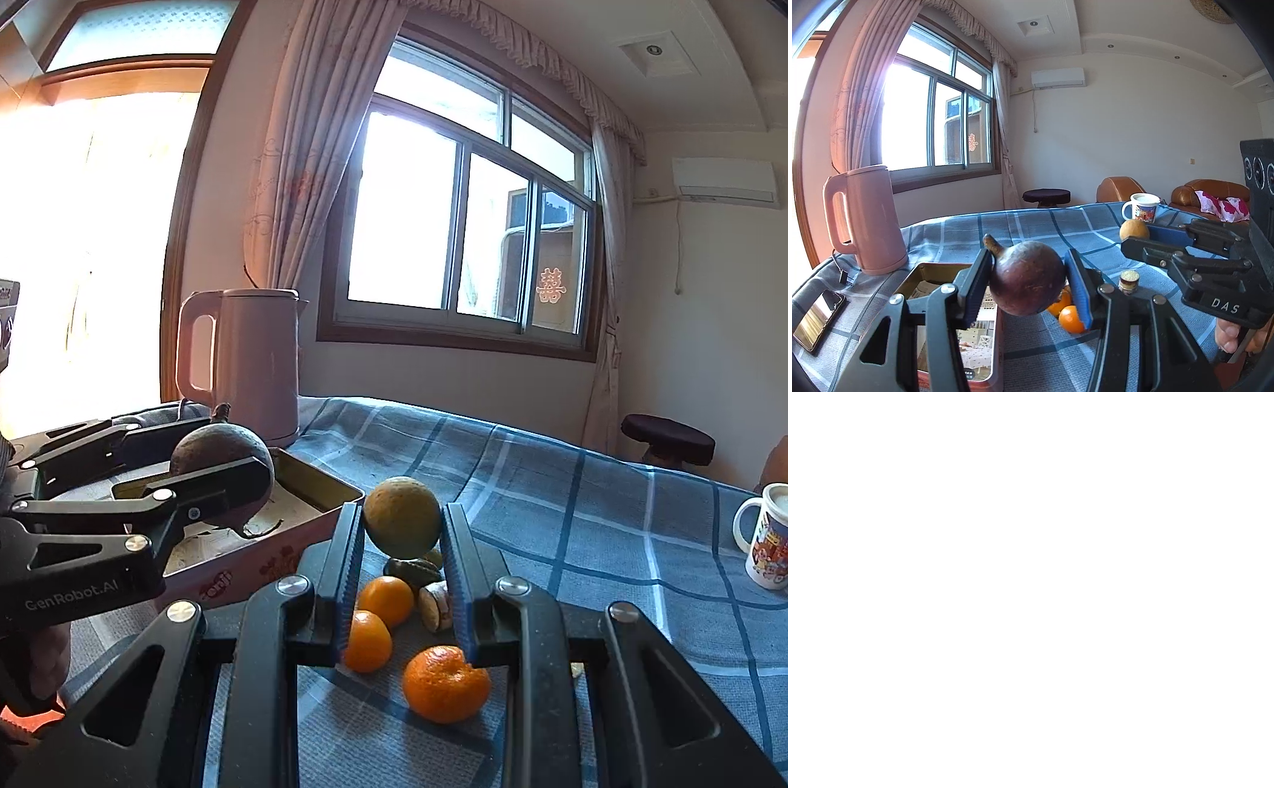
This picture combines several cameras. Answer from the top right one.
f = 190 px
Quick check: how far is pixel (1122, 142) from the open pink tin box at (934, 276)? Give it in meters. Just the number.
2.6
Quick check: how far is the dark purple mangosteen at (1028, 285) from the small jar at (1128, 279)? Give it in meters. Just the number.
0.2
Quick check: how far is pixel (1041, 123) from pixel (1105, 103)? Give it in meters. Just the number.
1.0
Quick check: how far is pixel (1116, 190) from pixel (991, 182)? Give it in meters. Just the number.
1.5
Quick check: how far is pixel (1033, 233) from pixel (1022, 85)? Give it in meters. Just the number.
2.7
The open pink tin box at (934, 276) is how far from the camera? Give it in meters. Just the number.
0.3
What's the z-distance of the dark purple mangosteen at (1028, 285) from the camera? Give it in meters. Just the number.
0.1
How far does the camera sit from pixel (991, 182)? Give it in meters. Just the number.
2.3
